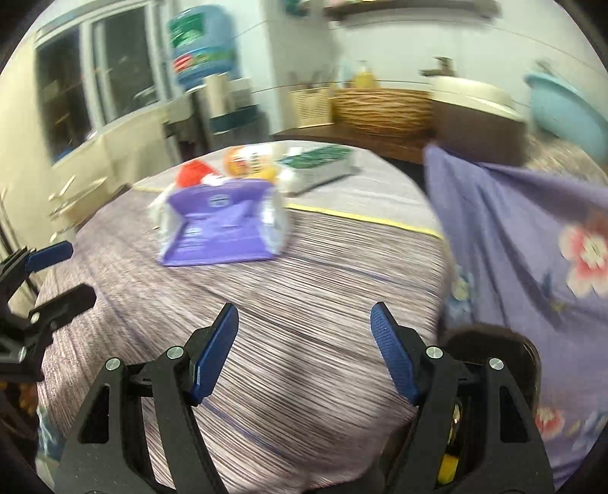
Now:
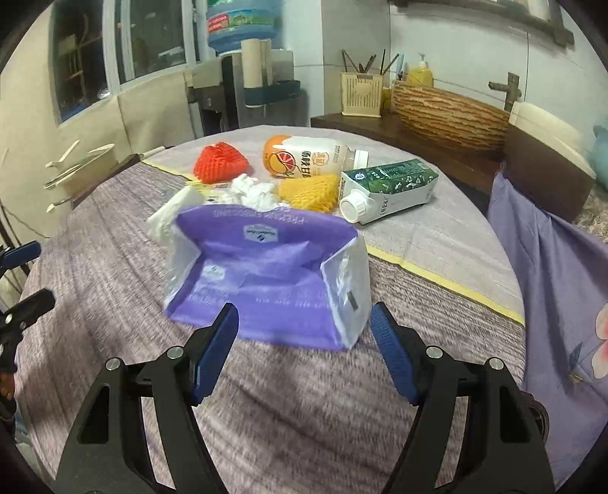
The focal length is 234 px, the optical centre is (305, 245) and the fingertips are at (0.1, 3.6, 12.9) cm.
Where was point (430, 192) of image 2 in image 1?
[351, 165]
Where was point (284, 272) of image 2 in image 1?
[234, 221]
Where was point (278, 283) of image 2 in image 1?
[231, 228]
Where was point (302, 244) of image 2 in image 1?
[244, 202]
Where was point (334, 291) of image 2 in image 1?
[265, 225]
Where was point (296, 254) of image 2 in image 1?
[241, 209]
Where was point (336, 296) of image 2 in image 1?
[267, 227]
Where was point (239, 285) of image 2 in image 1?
[208, 236]
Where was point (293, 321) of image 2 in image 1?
[241, 248]
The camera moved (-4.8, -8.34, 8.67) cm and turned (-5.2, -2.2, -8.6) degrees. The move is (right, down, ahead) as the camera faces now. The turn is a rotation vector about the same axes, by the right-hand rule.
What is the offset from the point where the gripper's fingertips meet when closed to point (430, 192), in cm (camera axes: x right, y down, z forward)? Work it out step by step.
Match in image 1: (351, 165)
Lens distortion: too large to triangulate
Depth by eye ≈ 25.7 cm
Right of the camera ≈ 15.7 cm
Down from the camera ≈ -6.7 cm
Offset = (right, down, depth) - fingertips = (15.7, -6.7, 25.7) - (0.1, 3.6, 12.9) = (15.6, -10.3, 12.8) cm
Between the fingers? no
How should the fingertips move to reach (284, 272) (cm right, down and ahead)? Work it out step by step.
Match in image 1: (234, 221)
Lens distortion: small
With the camera's turn undone = (234, 221) rotated by (5.2, 2.2, 8.6) degrees = (249, 190)
Parallax in y = 190 - 272 = -82 px
Pixels from centre = 190 - 245 = -55 px
Depth = (focal length × move down - pixels from centre × move ahead) / parallax = (234 × (-8.34) - (-55) × 8.67) / (-82) = (-1951.56 - (-476.85)) / (-82) = -1474.71 / (-82) = 18.0 cm
Right of the camera = (x - centre x) × depth / focal length = (284 - 305) × 18.0 / 234 = -1.6 cm
Down from the camera = (y - centre y) × depth / focal length = (272 - 245) × 18.0 / 234 = 2.1 cm
Offset = (right, down, depth) - fingertips = (-1.6, 2.1, 18.0) - (0.1, 3.6, 12.9) = (-1.7, -1.5, 5.1) cm
Between the fingers? no
